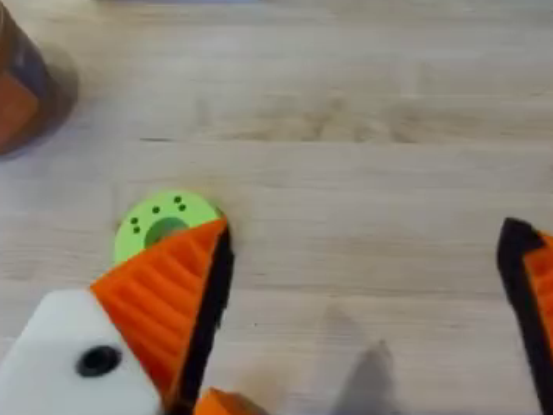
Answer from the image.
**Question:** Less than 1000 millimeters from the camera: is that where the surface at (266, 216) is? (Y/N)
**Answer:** Y

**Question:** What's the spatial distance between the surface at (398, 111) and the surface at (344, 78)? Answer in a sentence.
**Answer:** Taking depth into account, the surface at (398, 111) and the surface at (344, 78) are 62 millimeters apart.

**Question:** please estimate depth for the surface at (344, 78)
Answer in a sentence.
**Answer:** The camera is separated from the surface at (344, 78) by 523 millimeters.

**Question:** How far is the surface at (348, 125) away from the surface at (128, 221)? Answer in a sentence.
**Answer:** The surface at (348, 125) and the surface at (128, 221) sit about 203 millimeters from each other.

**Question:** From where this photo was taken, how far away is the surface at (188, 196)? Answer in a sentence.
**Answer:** The surface at (188, 196) sits 483 millimeters from the camera.

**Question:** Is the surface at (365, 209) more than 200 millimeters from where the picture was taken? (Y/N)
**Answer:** Y

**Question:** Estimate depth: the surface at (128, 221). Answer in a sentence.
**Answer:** In camera coordinates, the surface at (128, 221) has a depth of 485 millimeters.

